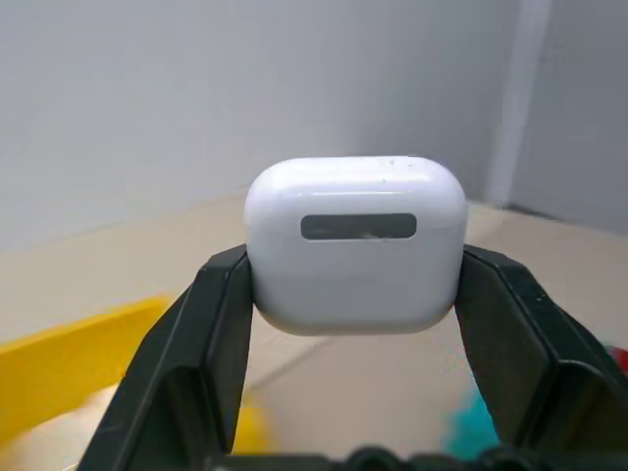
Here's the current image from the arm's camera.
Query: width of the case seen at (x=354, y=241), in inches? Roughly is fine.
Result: 2
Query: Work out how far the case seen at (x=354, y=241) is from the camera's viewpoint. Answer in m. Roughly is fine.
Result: 0.08
